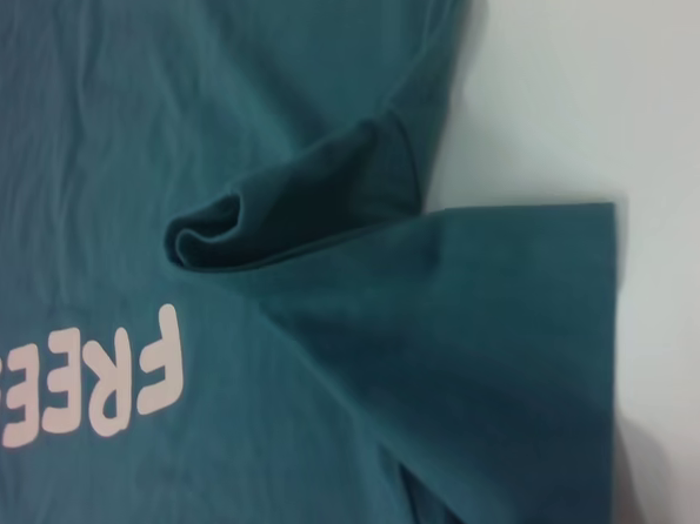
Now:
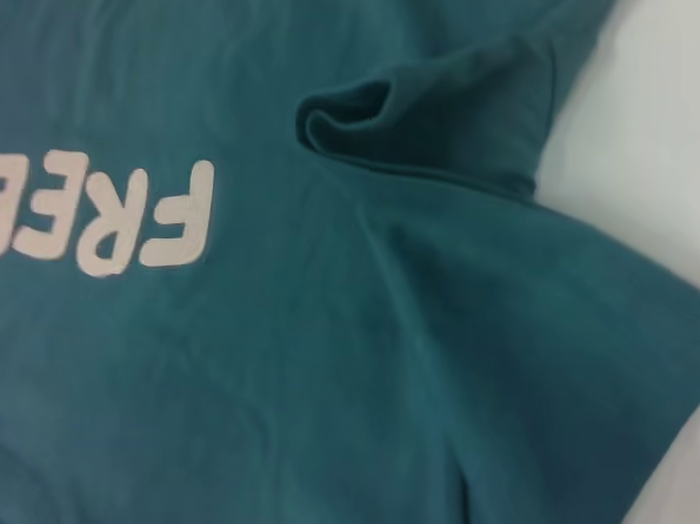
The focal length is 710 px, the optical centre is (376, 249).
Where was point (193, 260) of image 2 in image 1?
[178, 397]
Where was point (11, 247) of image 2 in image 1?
[41, 429]
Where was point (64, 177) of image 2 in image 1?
[66, 354]
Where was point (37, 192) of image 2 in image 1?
[49, 373]
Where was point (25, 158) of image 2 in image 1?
[34, 345]
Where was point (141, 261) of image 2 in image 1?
[139, 411]
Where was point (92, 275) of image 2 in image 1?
[105, 436]
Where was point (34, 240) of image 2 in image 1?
[57, 417]
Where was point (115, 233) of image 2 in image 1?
[115, 391]
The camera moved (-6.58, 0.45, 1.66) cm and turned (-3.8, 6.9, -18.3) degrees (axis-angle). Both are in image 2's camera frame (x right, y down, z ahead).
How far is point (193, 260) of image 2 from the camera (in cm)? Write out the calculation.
Match in image 1: (178, 397)
Lens distortion: small
With the camera's turn undone = (178, 397) rotated by (3.8, -6.9, 18.3) degrees = (55, 269)
Disparity in x = 55 - 193 = -138 px
Pixels from centre = 55 - 376 = -321 px
Depth = (focal length * move right - pixels from centre * move ahead) / disparity = (710 * (-6.58) - (-321) * 1.66) / (-138) = (-4671.8 - (-532.86)) / (-138) = -4138.94 / (-138) = 30.0 cm
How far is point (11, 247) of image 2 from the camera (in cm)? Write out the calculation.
Match in image 1: (41, 429)
Lens distortion: small
With the camera's turn undone = (41, 429) rotated by (3.8, -6.9, 18.3) degrees = (-101, 257)
Disparity in x = -101 - 11 = -112 px
Pixels from centre = -101 - 376 = -477 px
Depth = (focal length * move right - pixels from centre * move ahead) / disparity = (710 * (-6.58) - (-477) * 1.66) / (-112) = (-4671.8 - (-791.82)) / (-112) = -3879.98 / (-112) = 34.6 cm
